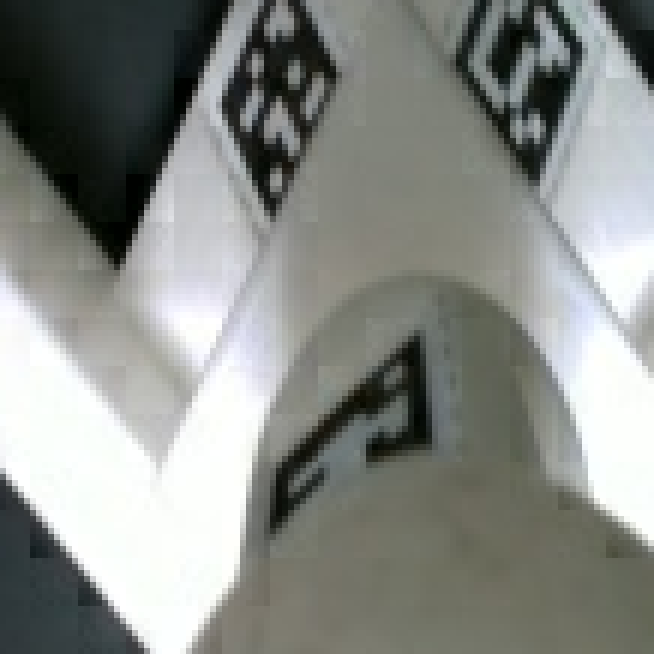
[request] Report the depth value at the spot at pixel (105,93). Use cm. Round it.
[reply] From where the picture was taken, the spot at pixel (105,93) is about 19 cm away.
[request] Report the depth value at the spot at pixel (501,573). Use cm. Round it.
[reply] From where the picture was taken, the spot at pixel (501,573) is about 6 cm away.
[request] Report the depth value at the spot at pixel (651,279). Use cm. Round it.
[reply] From where the picture was taken, the spot at pixel (651,279) is about 18 cm away.
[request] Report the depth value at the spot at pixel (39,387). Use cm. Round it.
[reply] From where the picture was taken, the spot at pixel (39,387) is about 18 cm away.
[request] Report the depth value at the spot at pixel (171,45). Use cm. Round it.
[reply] From where the picture was taken, the spot at pixel (171,45) is about 19 cm away.
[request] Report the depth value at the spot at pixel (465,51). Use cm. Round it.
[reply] From where the picture was taken, the spot at pixel (465,51) is about 17 cm away.
